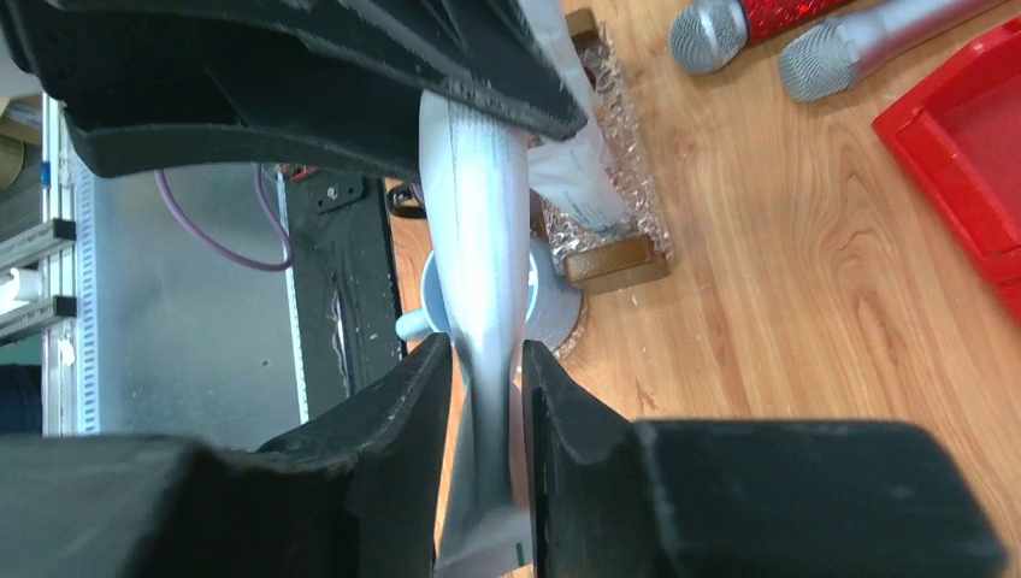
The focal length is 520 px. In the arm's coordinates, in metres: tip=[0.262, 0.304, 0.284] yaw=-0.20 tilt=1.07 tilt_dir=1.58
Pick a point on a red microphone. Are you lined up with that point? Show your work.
Red microphone: pixel (721, 24)
Going straight down, the gripper lands at: (484, 348)
Offset right in the image: about 0.082 m
Offset up in the image: about 0.226 m
Image right, in the arm's axes = (cos(yaw), sin(yaw)) = (cos(-0.20), sin(-0.20)) = (0.980, -0.199)
Image up, in the arm's axes = (-sin(yaw), cos(yaw)) = (0.199, 0.980)
Move = offset right * image right + offset up * image up = 0.082 * (0.980, -0.199) + 0.226 * (0.199, 0.980) = (0.125, 0.205) m
Goal = tip + move = (0.262, 0.304) + (0.125, 0.205) = (0.387, 0.509) m
Distance to move = sqrt(0.125^2 + 0.205^2) = 0.240 m
Lined up (within 0.02 m)? 0.240 >= 0.02, so no
